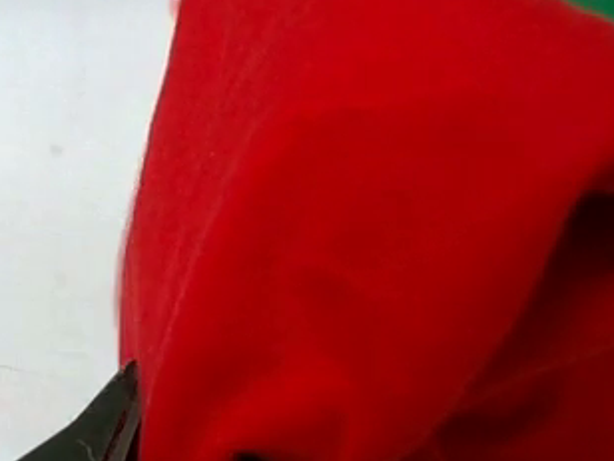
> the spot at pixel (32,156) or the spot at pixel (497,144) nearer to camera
It looks like the spot at pixel (497,144) is nearer.
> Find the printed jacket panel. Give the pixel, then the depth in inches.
I can't see the printed jacket panel here.
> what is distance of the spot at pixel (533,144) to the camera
Roughly 3.8 inches from the viewpoint.
